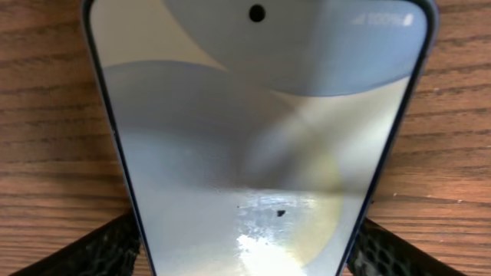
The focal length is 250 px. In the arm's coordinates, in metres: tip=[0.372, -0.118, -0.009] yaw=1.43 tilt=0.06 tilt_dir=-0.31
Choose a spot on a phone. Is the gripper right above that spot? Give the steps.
Phone: at (256, 88)
Where the gripper would land: (243, 226)
Offset right in the picture ~ 0.003 m
Offset up in the picture ~ 0.058 m
Picture right, in the arm's axes = (cos(yaw), sin(yaw)) = (cos(1.43), sin(1.43)) = (0.140, 0.990)
Picture up, in the arm's axes = (-sin(yaw), cos(yaw)) = (-0.990, 0.140)
Move = offset right * picture right + offset up * picture up = 0.003 * (0.140, 0.990) + 0.058 * (-0.990, 0.140) = (-0.057, 0.011) m
Target = tip + move = (0.372, -0.118) + (-0.057, 0.011) = (0.315, -0.107) m
Length of the move = sqrt((-0.057)**2 + 0.011**2) = 0.058 m
Lined up (within 0.02 m)? 0.058 >= 0.02, so no
